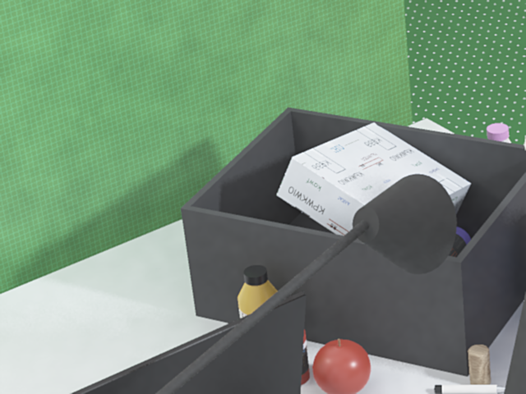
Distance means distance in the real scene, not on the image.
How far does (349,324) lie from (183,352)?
0.353 metres

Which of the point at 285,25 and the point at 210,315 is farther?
the point at 285,25

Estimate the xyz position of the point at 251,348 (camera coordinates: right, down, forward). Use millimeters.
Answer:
(-14, 178, 2240)

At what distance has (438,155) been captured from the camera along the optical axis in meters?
2.627

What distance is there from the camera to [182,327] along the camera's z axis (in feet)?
8.436

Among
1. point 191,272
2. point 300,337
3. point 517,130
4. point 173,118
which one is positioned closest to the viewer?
point 300,337

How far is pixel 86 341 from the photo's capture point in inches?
100.94

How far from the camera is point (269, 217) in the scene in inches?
106.77

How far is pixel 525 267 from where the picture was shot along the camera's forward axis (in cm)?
252.9

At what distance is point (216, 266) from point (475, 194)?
380 millimetres

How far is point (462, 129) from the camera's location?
462.3 centimetres

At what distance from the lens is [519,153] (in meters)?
2.560

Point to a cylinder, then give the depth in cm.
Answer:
[479, 365], 236.4 cm

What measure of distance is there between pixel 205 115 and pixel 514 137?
184.8 cm

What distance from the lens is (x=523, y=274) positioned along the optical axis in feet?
8.284

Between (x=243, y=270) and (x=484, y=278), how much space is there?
321mm

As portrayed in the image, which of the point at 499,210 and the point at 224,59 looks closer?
the point at 499,210

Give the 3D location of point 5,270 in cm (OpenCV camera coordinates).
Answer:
(-37.1, 10.6, 275.0)
